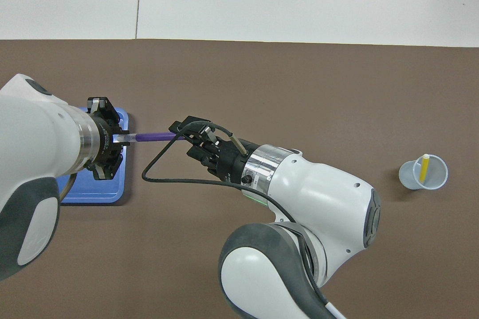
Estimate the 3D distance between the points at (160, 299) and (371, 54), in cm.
93.7
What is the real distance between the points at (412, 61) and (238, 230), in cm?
85.2
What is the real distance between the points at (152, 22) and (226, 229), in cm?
66.9
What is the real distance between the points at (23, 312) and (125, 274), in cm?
28.8
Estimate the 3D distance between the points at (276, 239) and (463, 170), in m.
0.810
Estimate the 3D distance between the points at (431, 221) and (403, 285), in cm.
19.8
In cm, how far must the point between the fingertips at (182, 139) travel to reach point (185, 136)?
6.6
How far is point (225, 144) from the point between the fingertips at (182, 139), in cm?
12.9
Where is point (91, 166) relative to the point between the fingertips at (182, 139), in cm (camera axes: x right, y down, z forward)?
-6.8, 4.5, -17.4
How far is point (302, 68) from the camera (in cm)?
92.7
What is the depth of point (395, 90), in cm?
92.3
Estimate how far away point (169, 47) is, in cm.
92.5
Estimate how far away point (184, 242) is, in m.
0.845
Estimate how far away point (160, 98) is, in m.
0.903
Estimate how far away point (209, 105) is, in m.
0.903
